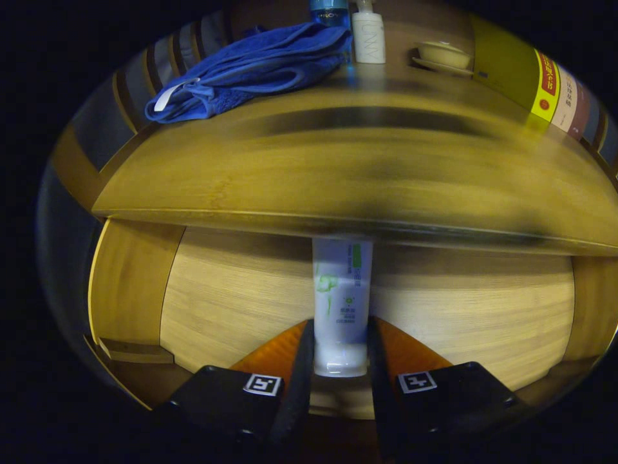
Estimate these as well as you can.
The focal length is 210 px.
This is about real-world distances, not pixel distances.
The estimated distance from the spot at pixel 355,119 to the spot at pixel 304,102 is 0.05 meters.
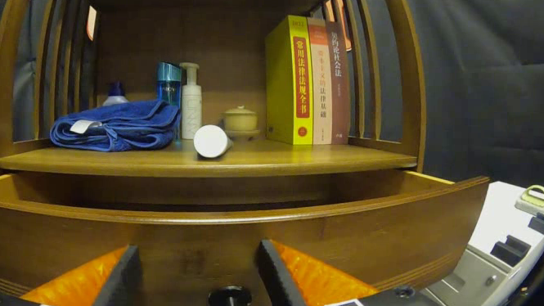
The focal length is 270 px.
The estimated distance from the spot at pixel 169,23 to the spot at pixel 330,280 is 0.68 meters.
